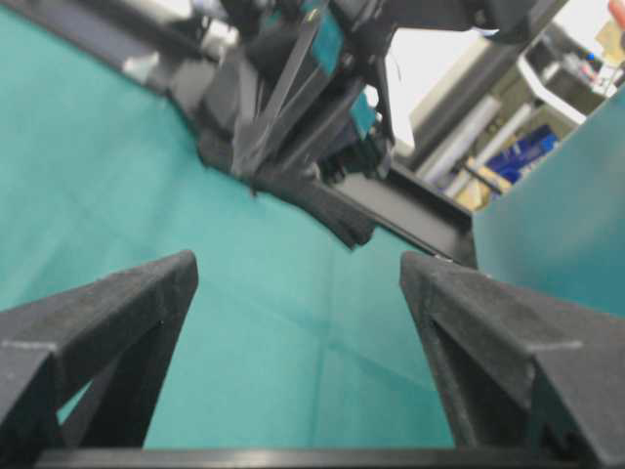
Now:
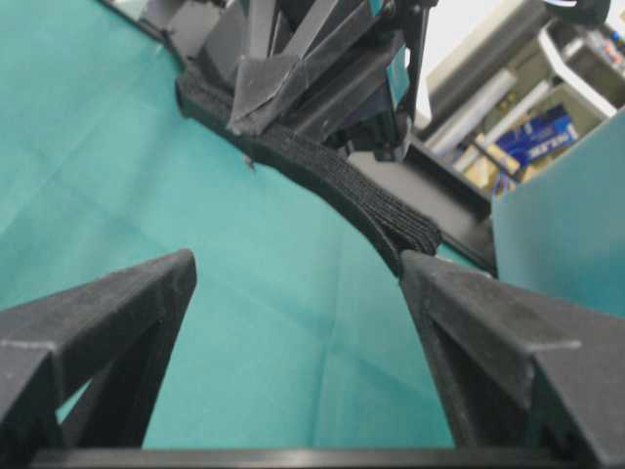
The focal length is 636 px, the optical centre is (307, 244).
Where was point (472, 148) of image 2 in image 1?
[463, 171]
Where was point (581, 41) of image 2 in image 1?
[558, 64]
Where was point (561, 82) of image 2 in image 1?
[542, 104]
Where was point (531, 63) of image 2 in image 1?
[515, 88]
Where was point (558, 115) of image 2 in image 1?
[543, 135]
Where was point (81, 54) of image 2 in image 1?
[99, 111]
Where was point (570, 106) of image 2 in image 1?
[555, 125]
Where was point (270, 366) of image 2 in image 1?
[276, 363]
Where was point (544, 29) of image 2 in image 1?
[522, 56]
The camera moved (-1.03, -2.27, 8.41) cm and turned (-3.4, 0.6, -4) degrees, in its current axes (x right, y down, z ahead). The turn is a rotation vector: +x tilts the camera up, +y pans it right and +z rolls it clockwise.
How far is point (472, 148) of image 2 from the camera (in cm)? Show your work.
Match in image 1: (463, 171)
Lens distortion: small
Without the rotation = (463, 171) rotated by (3.4, -0.6, 4) degrees = (463, 144)
Disparity in x = 463 - 472 = -9 px, too small to triangulate
Estimated depth: about 263.8 cm
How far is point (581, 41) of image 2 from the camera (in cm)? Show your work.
Match in image 1: (558, 64)
Lens distortion: small
Without the rotation = (558, 64) rotated by (3.4, -0.6, 4) degrees = (568, 42)
Disparity in x = 568 - 581 = -13 px
Pixels from centre = 568 - 307 = 261 px
Depth = (focal length * move right - pixels from centre * move ahead) / disparity = (636 * (-1.03) - 261 * 8.41) / (-13) = (-655.08 - 2195.01) / (-13) = -2850.09 / (-13) = 219.2 cm
